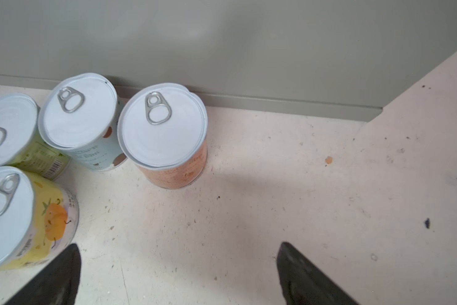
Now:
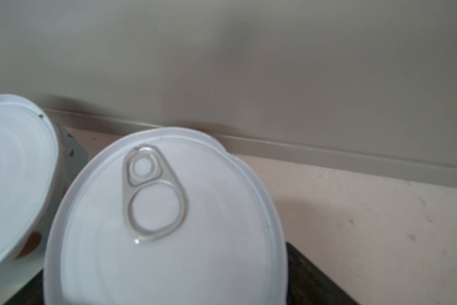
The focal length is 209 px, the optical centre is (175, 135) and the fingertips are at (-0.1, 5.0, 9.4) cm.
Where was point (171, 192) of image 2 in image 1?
[165, 108]
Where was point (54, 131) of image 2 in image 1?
[114, 88]
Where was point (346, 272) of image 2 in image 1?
[262, 161]
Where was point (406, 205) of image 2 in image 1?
[301, 128]
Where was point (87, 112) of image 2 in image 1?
[124, 85]
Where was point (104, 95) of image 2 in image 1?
[134, 73]
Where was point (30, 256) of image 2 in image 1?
[106, 139]
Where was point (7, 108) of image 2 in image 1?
[90, 80]
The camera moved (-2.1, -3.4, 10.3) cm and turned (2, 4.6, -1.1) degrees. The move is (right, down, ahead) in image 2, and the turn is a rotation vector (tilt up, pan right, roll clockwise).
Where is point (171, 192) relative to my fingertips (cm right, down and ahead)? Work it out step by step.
Same point in image 1: (165, 108)
Lens distortion: small, but non-square pixels can throw off triangulation
Estimated depth ≈ 7.4 cm
Right of the camera = (x - centre x) × depth / focal length = (171 - 175) × 7.4 / 209 = -0.1 cm
Down from the camera = (y - centre y) × depth / focal length = (192 - 135) × 7.4 / 209 = 2.0 cm
From the fingertips = (right, down, depth) - fingertips = (-0.1, 2.0, 7.4) - (-0.1, 5.0, 9.4) = (0.0, -3.0, -2.0) cm
Would the fingertips close on that exact spot? no
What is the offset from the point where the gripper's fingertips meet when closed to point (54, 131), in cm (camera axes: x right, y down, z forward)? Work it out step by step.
Same point in image 1: (114, 88)
Lens distortion: small
Without the rotation = (114, 88) rotated by (-2, -4.6, 1.1) degrees = (97, 93)
Shift in x = 97 - 54 = 43 px
Pixels from centre = 97 - 175 = -78 px
Depth = (focal length × move right - pixels from centre × move ahead) / shift = (209 × (-2.1) - (-78) × 10.3) / 43 = (-438.9 - (-803.4)) / 43 = 364.5 / 43 = 8.5 cm
Right of the camera = (x - centre x) × depth / focal length = (54 - 175) × 8.5 / 209 = -4.9 cm
Down from the camera = (y - centre y) × depth / focal length = (131 - 135) × 8.5 / 209 = -0.2 cm
From the fingertips = (right, down, depth) - fingertips = (-4.9, -0.2, 8.5) - (-0.1, 5.0, 9.4) = (-4.8, -5.2, -0.9) cm
Would the fingertips close on that exact spot? no
